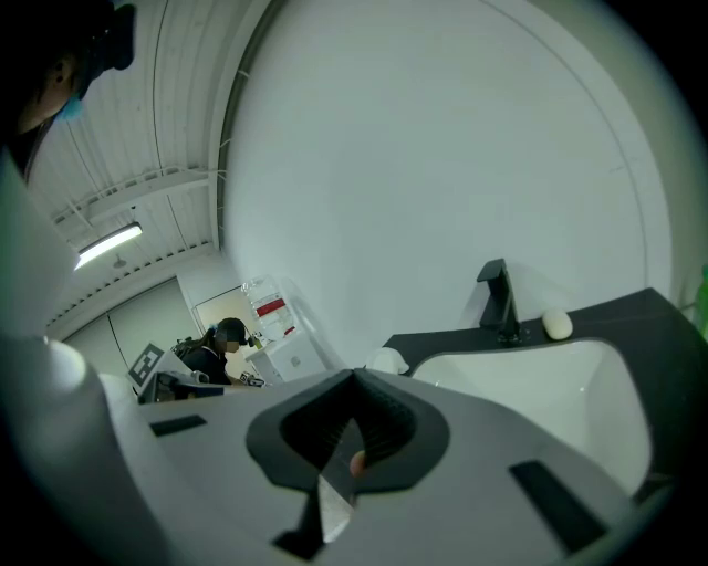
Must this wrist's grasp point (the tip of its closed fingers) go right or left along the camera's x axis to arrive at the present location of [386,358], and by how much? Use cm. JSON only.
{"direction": "right", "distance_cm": 8.9}

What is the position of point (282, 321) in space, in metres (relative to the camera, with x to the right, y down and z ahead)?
(-0.452, 0.244, 1.005)

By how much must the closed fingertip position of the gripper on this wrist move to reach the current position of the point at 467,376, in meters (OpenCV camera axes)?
(0.241, 0.139, 0.170)

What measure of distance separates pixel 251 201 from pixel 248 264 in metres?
0.891

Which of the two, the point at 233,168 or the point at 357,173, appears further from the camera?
the point at 233,168

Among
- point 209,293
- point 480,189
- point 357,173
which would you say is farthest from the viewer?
point 209,293

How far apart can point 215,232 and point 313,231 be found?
8.500 feet

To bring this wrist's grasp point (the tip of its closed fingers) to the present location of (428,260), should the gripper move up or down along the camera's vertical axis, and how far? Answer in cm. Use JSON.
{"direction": "up", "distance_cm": 11.2}

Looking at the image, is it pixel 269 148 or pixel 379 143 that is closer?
pixel 379 143

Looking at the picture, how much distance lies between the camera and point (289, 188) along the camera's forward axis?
683mm

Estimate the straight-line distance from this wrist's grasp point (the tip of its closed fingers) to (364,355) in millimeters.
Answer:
758

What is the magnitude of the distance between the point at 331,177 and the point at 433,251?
0.409 metres

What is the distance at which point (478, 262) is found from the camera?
1.069ft

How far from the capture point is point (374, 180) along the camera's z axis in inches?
16.43

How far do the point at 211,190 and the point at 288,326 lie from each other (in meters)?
1.832

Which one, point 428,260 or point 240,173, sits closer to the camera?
point 428,260

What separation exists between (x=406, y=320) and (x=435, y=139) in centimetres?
51.1

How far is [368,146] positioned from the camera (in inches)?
14.98

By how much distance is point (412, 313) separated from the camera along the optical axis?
20.05 inches

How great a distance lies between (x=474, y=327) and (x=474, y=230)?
0.254 metres

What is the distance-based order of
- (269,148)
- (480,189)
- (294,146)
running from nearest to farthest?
(480,189), (294,146), (269,148)

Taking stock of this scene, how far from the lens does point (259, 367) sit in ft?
4.295

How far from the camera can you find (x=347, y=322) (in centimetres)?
77.3

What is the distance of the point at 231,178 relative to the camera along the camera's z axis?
122.9cm

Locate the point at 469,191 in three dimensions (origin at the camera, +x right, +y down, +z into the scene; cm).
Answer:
(24.4, -19.2, 28.2)

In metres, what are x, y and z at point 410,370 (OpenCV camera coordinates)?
(0.146, 0.223, 0.383)

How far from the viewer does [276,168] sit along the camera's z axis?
2.304ft
